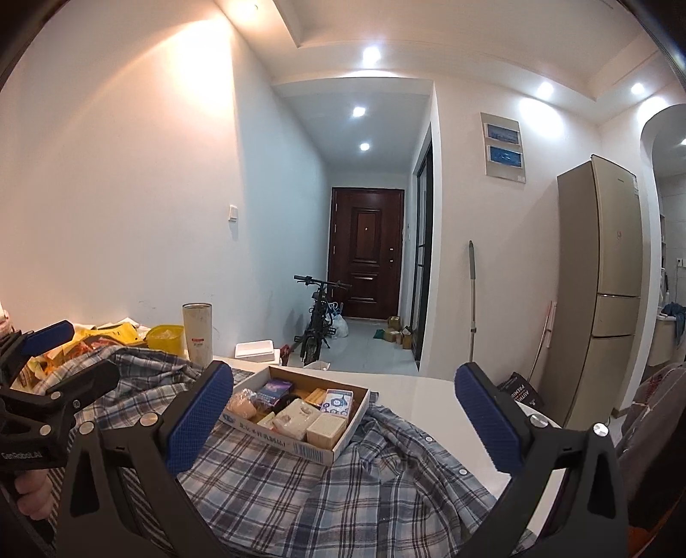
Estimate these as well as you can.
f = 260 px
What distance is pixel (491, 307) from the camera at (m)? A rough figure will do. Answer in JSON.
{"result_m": 1.50}

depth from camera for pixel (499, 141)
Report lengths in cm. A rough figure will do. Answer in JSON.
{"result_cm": 137}

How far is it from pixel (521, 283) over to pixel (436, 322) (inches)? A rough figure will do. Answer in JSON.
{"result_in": 26}

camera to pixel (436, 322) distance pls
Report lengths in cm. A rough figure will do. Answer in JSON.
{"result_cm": 157}

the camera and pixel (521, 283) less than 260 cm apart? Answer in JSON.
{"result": true}

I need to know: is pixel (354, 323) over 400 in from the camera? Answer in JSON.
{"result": false}

